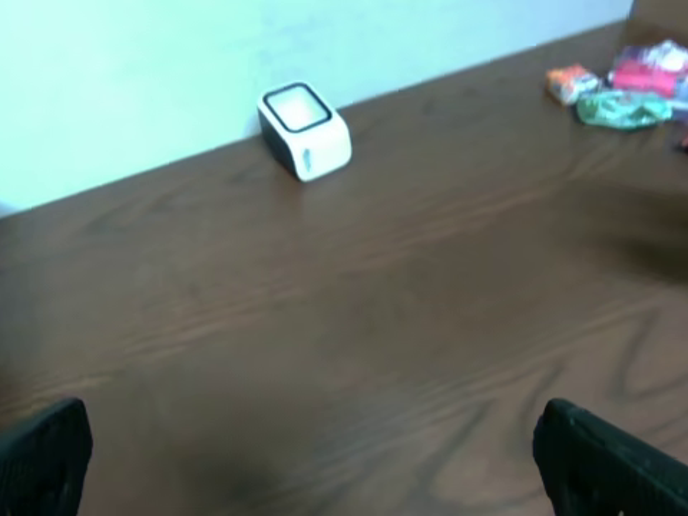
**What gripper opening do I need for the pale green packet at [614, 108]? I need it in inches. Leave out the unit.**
2.0

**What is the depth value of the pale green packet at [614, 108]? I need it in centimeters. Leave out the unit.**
63.8

